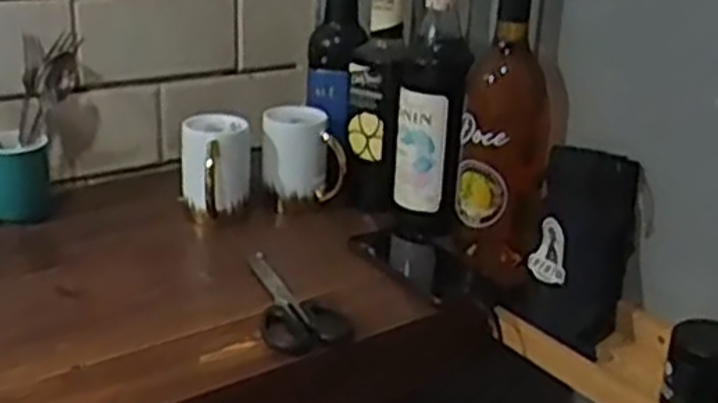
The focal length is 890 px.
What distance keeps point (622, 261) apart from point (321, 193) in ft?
1.06

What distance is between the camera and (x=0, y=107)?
913 mm

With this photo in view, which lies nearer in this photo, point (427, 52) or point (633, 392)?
point (633, 392)

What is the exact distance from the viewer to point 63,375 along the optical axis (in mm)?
669

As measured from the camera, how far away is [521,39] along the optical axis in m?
0.77

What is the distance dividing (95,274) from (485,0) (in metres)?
0.45

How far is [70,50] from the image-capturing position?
0.93m

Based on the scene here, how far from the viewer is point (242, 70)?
3.497 feet

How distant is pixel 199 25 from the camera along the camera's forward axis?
3.337 ft

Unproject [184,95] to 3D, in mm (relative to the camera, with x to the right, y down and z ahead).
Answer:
(-201, -122, 1034)

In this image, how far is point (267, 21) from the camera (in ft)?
3.50

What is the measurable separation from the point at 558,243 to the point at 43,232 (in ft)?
1.65

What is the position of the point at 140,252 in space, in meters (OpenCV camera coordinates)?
(-0.215, 0.050, 0.886)

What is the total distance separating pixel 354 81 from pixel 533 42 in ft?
0.64

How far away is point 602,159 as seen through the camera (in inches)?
29.99

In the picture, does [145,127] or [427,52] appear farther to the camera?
[145,127]

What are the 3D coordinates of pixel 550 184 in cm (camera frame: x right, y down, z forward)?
(17.7, -1.6, 82.1)

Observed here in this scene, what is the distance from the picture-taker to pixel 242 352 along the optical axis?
0.70 meters

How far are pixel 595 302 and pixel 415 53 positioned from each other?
0.29 meters

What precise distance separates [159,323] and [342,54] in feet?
1.19

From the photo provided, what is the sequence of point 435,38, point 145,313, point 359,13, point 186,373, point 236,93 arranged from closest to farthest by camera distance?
point 186,373 → point 145,313 → point 435,38 → point 359,13 → point 236,93

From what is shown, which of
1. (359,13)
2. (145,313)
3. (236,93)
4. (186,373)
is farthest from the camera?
(236,93)
